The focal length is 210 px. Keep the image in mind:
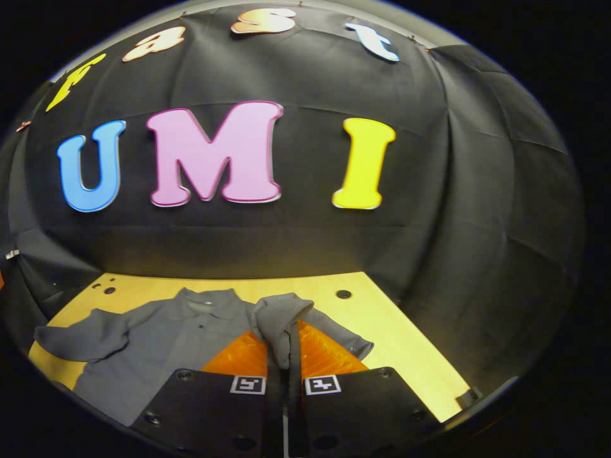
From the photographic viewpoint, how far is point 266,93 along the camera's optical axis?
407 millimetres

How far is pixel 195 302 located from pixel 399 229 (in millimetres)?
730

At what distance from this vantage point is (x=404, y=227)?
687mm

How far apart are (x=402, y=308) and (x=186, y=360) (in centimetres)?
81.9

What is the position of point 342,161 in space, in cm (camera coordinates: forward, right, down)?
(53.1, 10.5, -20.8)

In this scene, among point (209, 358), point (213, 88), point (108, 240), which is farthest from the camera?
point (108, 240)

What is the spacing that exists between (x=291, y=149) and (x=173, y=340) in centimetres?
61.8

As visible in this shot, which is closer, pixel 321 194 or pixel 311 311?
pixel 311 311

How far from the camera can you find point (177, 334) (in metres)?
0.36

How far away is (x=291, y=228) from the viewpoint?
0.60m

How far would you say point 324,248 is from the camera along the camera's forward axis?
66.0cm

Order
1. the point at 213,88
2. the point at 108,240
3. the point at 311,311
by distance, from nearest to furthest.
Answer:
1. the point at 311,311
2. the point at 213,88
3. the point at 108,240

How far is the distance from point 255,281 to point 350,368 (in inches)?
24.81

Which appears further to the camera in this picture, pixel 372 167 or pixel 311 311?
pixel 372 167

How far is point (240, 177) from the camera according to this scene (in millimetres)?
480

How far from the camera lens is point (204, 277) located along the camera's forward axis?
0.62 meters

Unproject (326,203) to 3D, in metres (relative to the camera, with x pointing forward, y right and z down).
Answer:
(0.581, 0.062, -0.081)

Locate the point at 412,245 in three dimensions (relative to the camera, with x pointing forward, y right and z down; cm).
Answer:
(70.5, 41.3, 6.9)

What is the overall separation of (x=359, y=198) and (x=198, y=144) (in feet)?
1.55

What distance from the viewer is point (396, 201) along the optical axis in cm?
63.1

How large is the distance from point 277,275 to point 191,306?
0.31 metres

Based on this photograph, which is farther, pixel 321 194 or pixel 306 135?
pixel 321 194

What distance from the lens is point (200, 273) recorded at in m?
0.61
